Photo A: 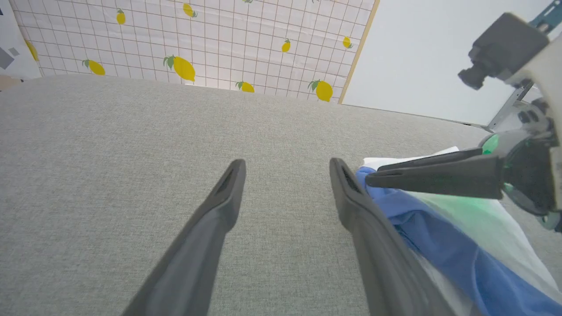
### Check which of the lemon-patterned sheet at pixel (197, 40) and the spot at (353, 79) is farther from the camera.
spot at (353, 79)

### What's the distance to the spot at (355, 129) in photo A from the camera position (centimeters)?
36.7

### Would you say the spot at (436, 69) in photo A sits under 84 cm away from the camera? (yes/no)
No

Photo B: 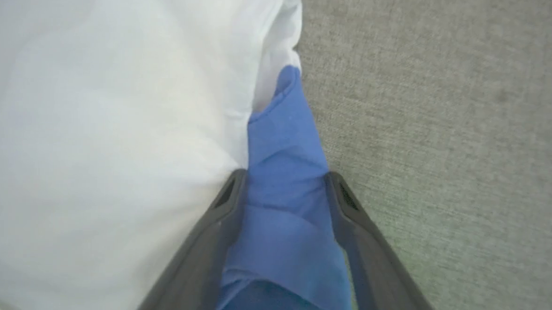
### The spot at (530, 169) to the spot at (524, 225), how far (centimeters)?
2.1

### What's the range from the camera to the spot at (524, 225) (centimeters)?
7.9

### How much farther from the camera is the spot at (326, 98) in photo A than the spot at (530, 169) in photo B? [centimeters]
89.9

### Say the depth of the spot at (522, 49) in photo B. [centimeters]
8.0

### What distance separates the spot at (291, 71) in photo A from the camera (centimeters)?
89.8

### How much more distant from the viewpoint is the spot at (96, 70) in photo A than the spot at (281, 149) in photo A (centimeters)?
54.3

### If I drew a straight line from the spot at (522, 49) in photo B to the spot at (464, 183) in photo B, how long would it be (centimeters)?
5.4

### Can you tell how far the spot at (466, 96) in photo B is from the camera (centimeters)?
8.1

